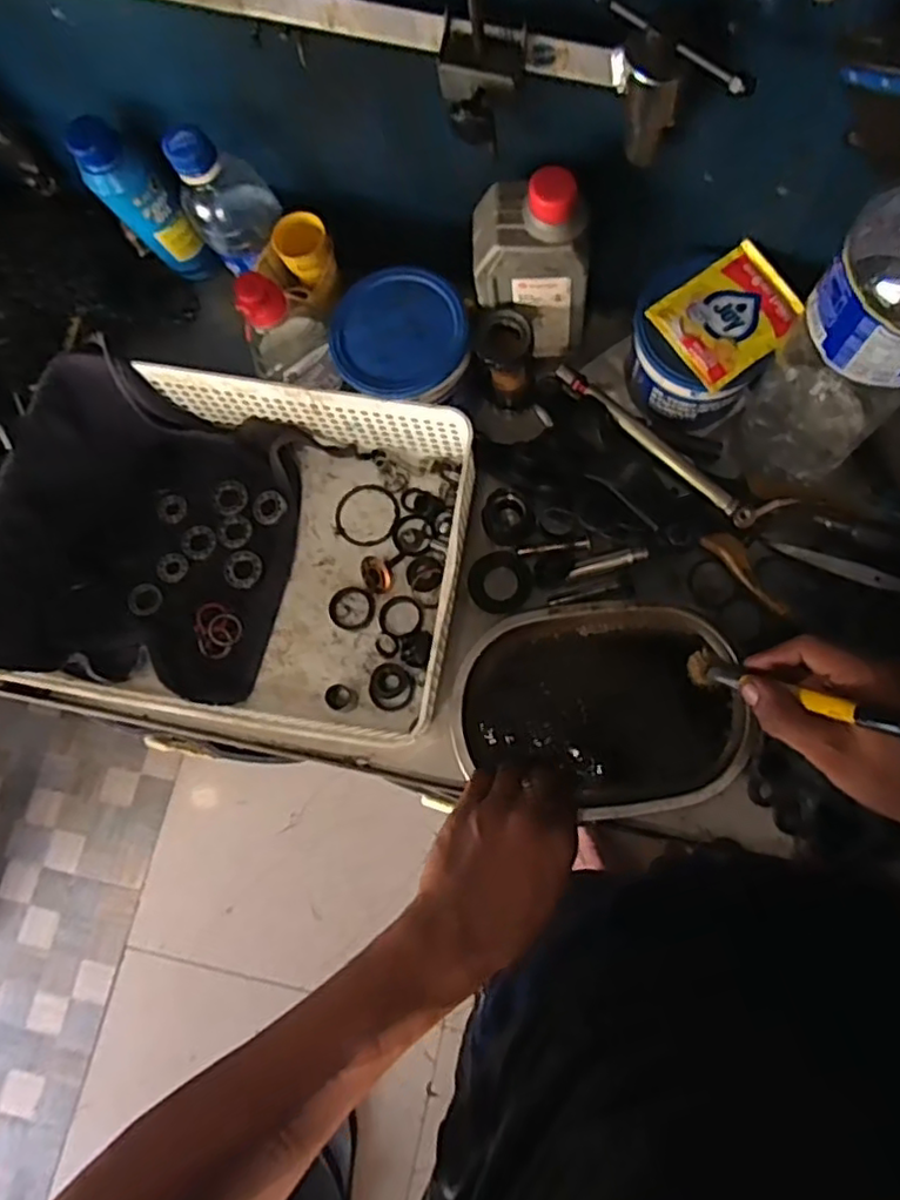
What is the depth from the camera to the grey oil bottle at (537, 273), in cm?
53.0
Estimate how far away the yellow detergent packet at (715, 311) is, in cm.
53.1
